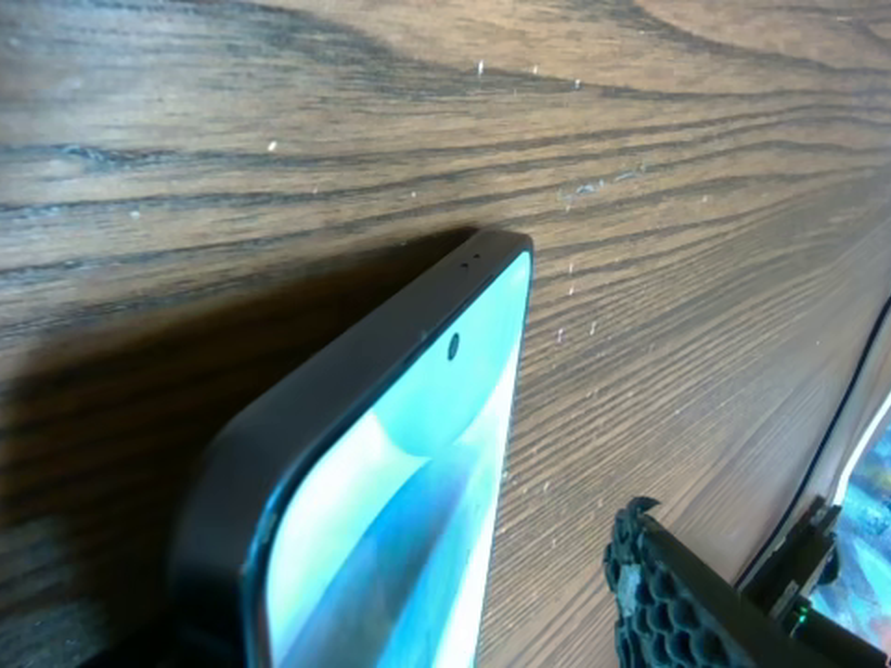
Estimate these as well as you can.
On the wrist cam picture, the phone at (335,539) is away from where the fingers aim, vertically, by 2.9 centimetres up.
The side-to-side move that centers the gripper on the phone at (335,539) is 0.9 centimetres to the left.
